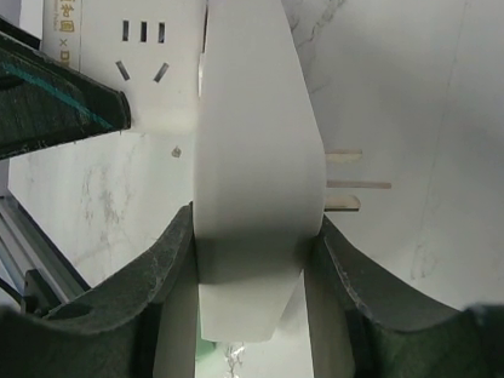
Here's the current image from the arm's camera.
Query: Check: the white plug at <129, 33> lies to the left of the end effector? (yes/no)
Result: Yes
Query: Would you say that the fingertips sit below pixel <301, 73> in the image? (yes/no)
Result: Yes
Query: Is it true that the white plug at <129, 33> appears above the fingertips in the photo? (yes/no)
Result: Yes
